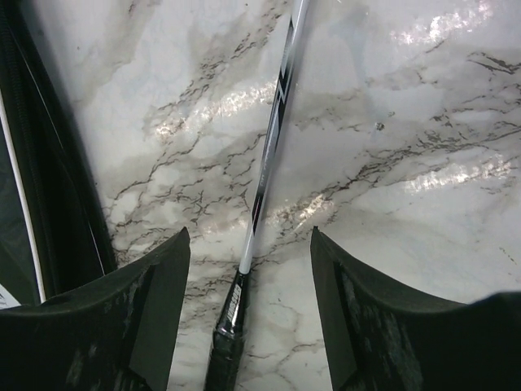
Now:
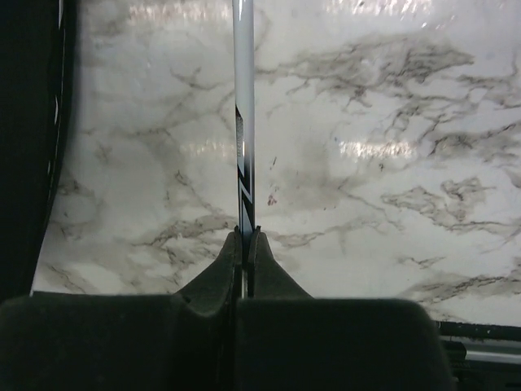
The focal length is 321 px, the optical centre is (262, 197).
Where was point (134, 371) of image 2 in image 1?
on the gripper
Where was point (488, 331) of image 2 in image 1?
out of view
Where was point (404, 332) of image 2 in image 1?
on the gripper
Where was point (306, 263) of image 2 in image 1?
out of view
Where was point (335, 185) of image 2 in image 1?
out of view
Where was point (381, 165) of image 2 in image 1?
out of view
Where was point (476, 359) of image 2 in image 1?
out of view
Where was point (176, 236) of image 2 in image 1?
out of view
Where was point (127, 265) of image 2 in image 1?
out of view
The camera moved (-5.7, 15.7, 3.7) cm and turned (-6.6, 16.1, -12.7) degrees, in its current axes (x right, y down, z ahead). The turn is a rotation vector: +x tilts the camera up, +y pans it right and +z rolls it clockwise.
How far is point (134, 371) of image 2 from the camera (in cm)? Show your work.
Match in image 1: it moves with the camera, so can't triangulate
Estimated depth ≈ 3.0 cm
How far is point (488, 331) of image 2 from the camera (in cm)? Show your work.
Match in image 1: out of view, so can't triangulate
Estimated depth ≈ 27.6 cm
